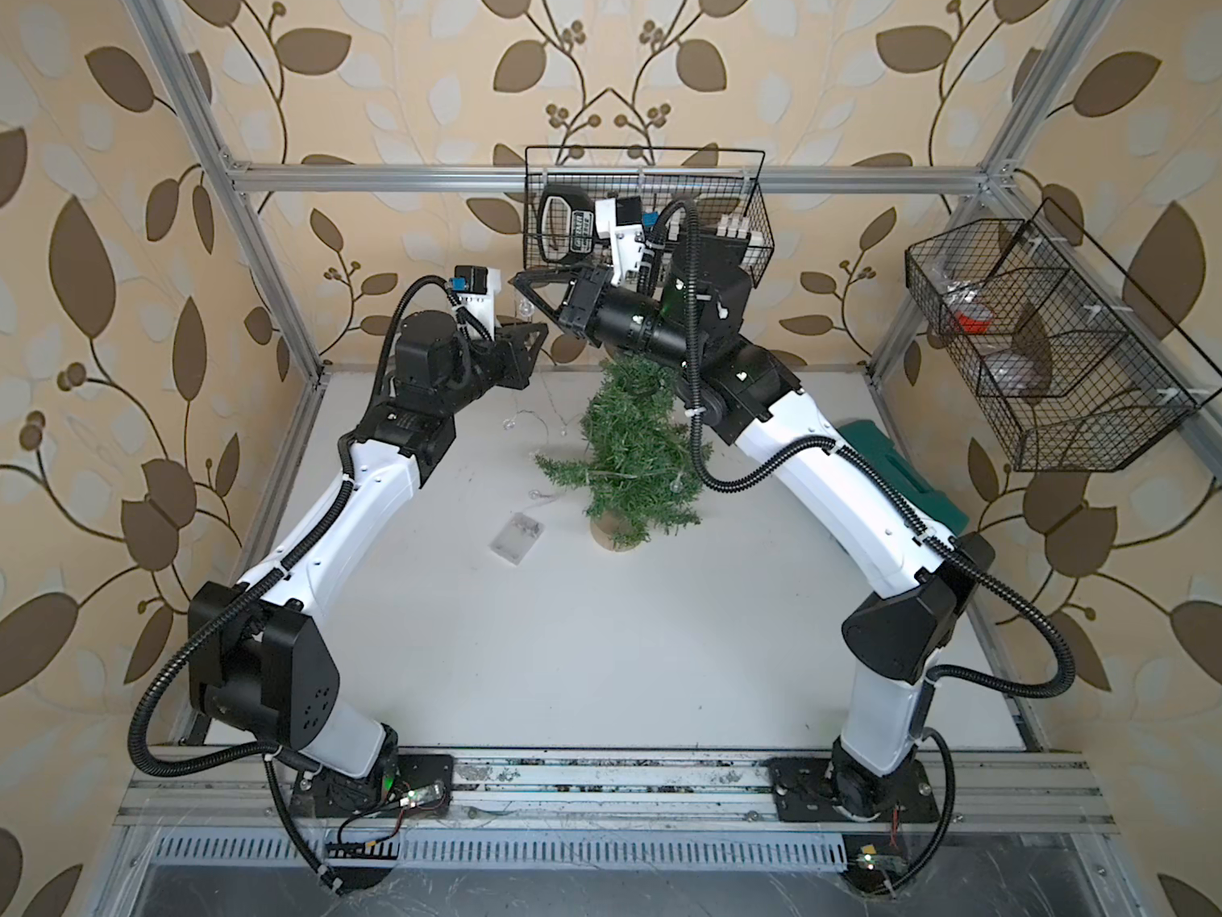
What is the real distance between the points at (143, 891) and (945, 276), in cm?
130.3
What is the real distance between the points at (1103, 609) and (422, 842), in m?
0.91
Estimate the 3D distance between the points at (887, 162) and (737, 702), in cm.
86.0
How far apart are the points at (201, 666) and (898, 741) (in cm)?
65.1
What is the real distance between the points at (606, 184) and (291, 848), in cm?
99.8
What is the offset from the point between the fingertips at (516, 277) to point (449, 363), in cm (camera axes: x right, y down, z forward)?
-6.8, 9.0, -1.0
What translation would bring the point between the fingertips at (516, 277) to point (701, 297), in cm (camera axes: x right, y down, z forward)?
16.3, 4.8, -12.7
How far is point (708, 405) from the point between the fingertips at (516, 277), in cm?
24.4
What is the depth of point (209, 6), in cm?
78.1
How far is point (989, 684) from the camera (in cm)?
48.3
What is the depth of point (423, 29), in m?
0.80
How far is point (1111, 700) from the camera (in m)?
0.74
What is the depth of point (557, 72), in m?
0.84
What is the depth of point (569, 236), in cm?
87.4
